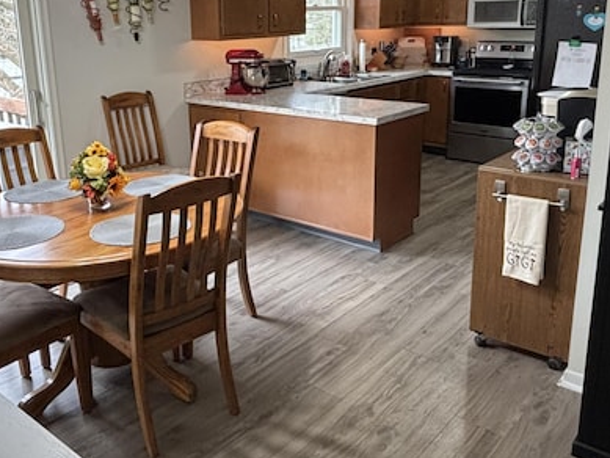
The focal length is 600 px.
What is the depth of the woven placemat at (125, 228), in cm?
221.9
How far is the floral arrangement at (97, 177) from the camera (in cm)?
246.5
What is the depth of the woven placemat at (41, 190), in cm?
272.3
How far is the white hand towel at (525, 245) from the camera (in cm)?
245.1
